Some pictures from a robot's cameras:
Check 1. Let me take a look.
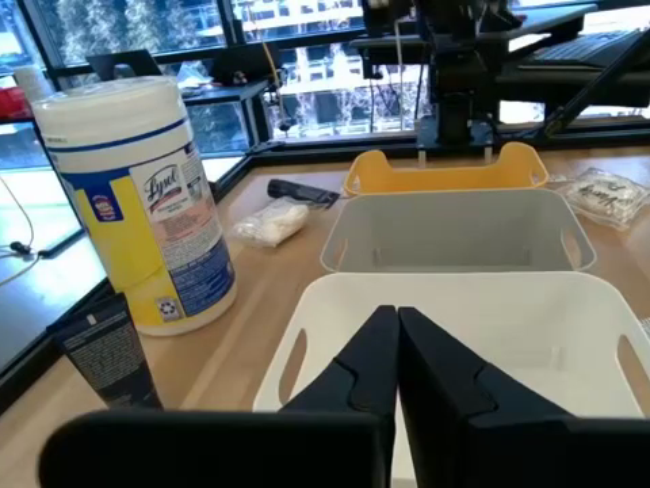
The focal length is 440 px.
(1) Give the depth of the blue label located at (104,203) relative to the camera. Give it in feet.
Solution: 1.1
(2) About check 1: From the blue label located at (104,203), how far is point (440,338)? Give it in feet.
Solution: 1.1
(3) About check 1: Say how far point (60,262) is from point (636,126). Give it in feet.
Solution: 9.1
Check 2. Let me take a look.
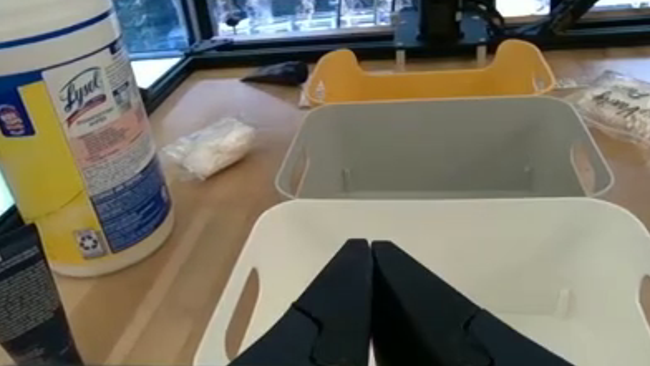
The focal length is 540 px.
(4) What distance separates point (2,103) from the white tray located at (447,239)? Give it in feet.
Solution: 0.9
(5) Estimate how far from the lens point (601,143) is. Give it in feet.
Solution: 1.6
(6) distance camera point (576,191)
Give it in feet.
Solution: 1.2
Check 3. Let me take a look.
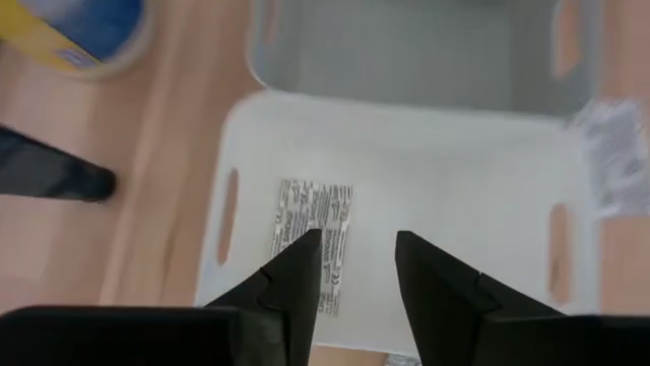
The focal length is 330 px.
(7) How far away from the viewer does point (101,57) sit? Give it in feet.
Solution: 0.8
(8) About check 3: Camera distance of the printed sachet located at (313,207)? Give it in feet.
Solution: 0.8
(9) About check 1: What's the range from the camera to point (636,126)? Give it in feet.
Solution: 2.2
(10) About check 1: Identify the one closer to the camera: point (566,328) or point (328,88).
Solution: point (566,328)
